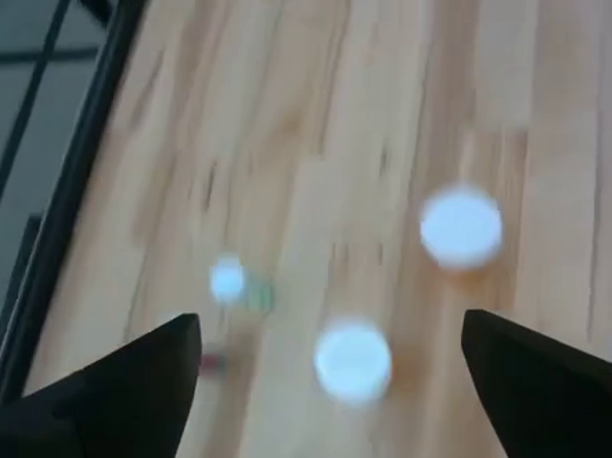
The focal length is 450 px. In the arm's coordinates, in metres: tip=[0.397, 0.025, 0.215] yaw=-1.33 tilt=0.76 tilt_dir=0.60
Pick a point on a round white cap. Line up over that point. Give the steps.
Round white cap: at (226, 271)
Spot straight below the gripper: (406, 386)
Error right in the picture ~ -0.108 m
Error up in the picture ~ 0.075 m
Picture right, in the arm's axes = (cos(yaw), sin(yaw)) = (cos(-1.33), sin(-1.33)) = (0.238, -0.971)
Picture up, in the arm's axes = (-sin(yaw), cos(yaw)) = (0.971, 0.238)
Move = error right * picture right + error up * picture up = -0.108 * (0.238, -0.971) + 0.075 * (0.971, 0.238) = (0.047, 0.123) m
Target = tip + move = (0.397, 0.025) + (0.047, 0.123) = (0.444, 0.148) m
Length of the move = sqrt(0.047**2 + 0.123**2) = 0.132 m
Lined up to begin with (within 0.02 m)? 0.132 >= 0.02, so no
